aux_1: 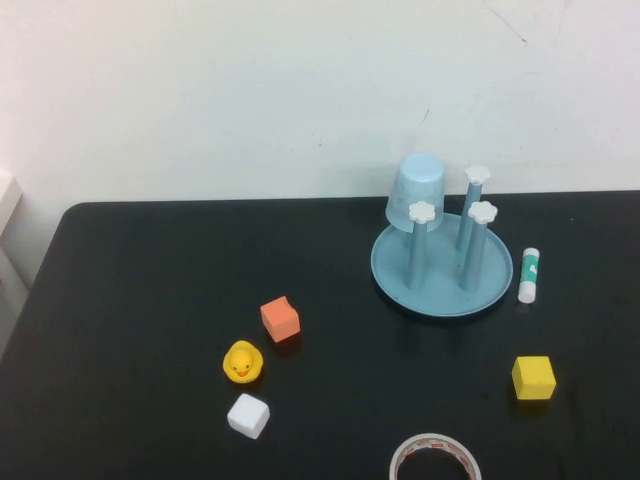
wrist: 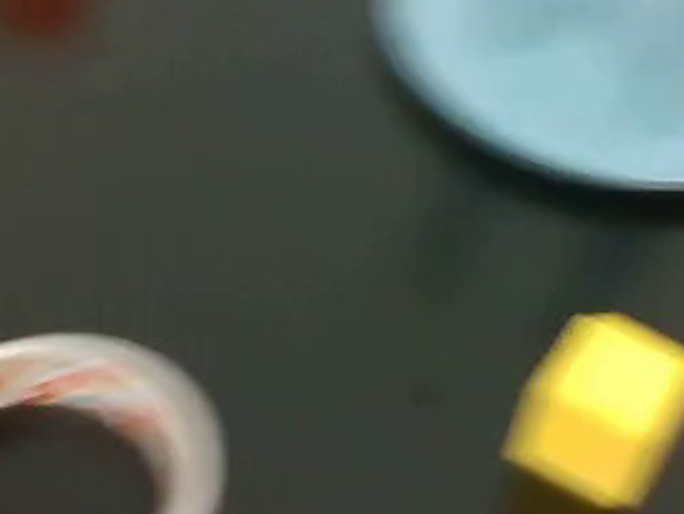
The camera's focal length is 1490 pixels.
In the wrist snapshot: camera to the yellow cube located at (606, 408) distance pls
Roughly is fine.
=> About 16 inches
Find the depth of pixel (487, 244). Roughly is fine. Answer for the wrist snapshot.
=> About 19 inches
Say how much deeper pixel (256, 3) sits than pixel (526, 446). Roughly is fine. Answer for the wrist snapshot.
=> About 5 inches
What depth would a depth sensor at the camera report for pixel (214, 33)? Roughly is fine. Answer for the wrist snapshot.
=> About 21 inches
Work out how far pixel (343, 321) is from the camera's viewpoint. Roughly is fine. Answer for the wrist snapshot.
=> About 18 inches
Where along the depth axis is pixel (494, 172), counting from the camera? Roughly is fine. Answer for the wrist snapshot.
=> About 20 inches
